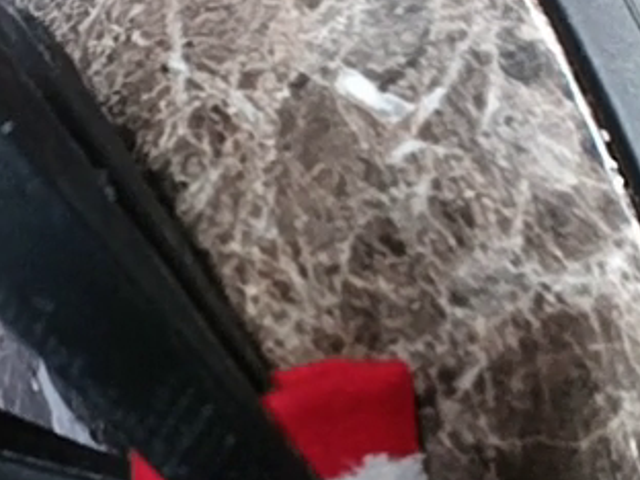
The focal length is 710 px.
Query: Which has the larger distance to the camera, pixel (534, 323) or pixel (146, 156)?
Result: Pixel (146, 156).
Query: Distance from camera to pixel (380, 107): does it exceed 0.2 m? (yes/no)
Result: No.
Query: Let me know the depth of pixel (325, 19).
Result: 0.097 m.
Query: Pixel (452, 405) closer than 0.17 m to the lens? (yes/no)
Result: Yes.
